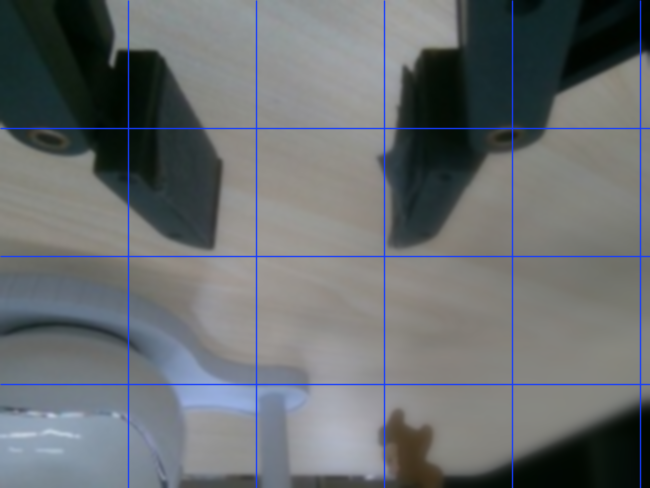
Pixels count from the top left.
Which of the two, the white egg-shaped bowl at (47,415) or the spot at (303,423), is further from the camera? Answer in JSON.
{"estimate": "spot at (303,423)"}
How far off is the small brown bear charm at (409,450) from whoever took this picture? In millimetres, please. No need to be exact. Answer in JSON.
{"estimate_mm": 267}
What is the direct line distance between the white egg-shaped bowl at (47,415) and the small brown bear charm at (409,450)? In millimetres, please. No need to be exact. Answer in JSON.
{"estimate_mm": 193}
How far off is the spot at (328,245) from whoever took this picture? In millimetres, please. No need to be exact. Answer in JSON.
{"estimate_mm": 234}
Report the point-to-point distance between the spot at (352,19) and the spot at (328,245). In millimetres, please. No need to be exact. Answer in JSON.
{"estimate_mm": 114}
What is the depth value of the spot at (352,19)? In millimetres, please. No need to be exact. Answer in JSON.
{"estimate_mm": 151}
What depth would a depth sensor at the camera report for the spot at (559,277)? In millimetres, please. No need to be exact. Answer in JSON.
{"estimate_mm": 286}
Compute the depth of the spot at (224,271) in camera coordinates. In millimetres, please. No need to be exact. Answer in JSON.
{"estimate_mm": 239}
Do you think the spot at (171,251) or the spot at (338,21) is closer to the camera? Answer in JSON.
{"estimate": "spot at (338,21)"}
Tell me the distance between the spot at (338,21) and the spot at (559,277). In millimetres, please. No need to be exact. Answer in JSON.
{"estimate_mm": 226}
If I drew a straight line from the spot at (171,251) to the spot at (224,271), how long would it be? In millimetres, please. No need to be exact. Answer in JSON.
{"estimate_mm": 30}
